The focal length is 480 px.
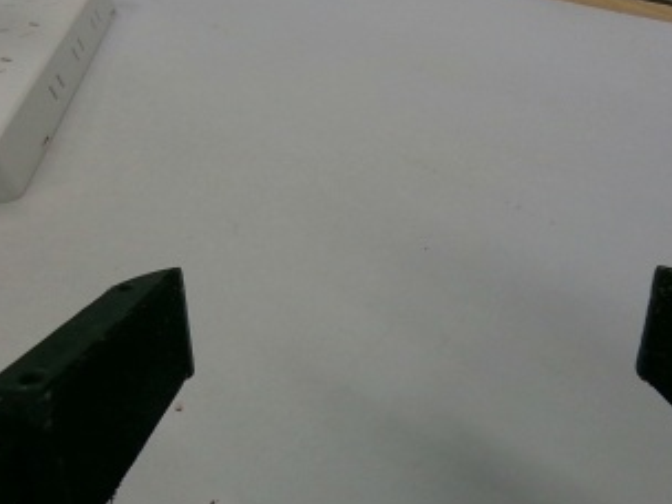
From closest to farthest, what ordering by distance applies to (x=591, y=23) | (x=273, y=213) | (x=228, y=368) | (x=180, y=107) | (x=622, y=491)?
(x=622, y=491) < (x=228, y=368) < (x=273, y=213) < (x=180, y=107) < (x=591, y=23)

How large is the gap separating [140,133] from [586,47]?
268 millimetres

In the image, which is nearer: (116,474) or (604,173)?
(116,474)

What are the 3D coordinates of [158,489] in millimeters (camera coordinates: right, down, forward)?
(-47, 63, 130)

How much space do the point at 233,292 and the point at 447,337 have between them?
0.076 metres

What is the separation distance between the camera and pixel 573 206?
0.193 metres

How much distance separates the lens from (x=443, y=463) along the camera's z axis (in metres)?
0.129

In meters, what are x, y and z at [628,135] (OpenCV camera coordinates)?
(0.144, -0.057, 0.225)

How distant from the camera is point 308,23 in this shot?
1.081 feet

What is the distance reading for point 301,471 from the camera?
130 millimetres

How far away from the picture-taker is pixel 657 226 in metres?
0.182

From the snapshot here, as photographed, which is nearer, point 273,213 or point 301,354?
point 301,354

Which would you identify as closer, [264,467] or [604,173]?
[264,467]

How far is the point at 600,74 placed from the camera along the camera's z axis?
0.267 metres

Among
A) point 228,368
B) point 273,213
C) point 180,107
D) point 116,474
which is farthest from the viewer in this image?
point 180,107

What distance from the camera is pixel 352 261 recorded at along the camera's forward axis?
18.0 cm

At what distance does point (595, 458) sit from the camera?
126mm

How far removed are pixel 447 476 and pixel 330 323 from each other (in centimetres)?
6.0

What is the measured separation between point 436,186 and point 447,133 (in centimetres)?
4.1

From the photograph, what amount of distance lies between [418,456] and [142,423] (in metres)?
0.081

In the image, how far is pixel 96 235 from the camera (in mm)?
198

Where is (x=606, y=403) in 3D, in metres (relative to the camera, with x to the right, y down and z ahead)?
(0.080, 0.045, 0.136)
